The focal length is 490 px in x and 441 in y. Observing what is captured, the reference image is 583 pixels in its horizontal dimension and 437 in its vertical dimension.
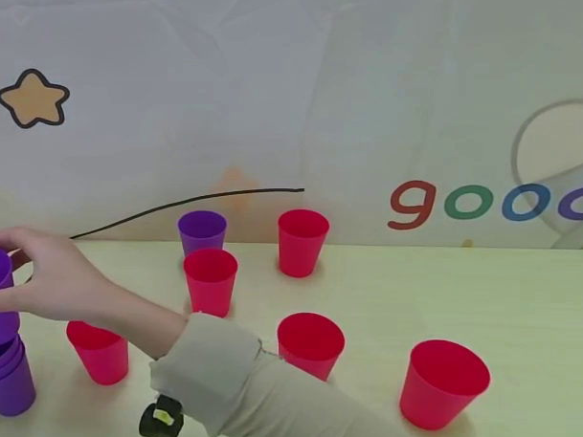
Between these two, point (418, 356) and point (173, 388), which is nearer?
point (173, 388)

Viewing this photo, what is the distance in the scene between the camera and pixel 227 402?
1.054 ft

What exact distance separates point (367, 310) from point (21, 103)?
497 mm

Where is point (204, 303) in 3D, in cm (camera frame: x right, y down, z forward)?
(-10.0, 11.0, 56.7)

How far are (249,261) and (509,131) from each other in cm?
35.1

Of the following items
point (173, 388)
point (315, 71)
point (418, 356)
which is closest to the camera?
point (173, 388)

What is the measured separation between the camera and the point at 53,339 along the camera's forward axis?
1.733ft

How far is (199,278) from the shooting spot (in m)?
0.55

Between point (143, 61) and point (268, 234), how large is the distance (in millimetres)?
303

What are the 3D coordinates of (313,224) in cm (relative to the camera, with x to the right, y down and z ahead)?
(2.4, 0.7, 62.0)

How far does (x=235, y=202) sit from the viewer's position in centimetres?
67.2

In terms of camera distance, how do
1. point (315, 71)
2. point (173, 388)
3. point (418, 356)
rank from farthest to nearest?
1. point (315, 71)
2. point (418, 356)
3. point (173, 388)

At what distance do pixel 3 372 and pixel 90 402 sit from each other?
0.378 ft

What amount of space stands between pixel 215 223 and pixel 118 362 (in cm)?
22.0

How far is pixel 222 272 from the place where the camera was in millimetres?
555

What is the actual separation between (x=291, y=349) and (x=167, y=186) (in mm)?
297

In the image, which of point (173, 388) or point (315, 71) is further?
point (315, 71)

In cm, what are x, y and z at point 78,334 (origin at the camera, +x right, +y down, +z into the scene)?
(-20.5, 12.8, 45.2)

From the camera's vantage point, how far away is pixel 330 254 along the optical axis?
0.71 metres

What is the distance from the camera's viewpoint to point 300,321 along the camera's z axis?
0.50 metres

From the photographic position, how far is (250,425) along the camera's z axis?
12.81 inches

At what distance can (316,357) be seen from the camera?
0.47 meters
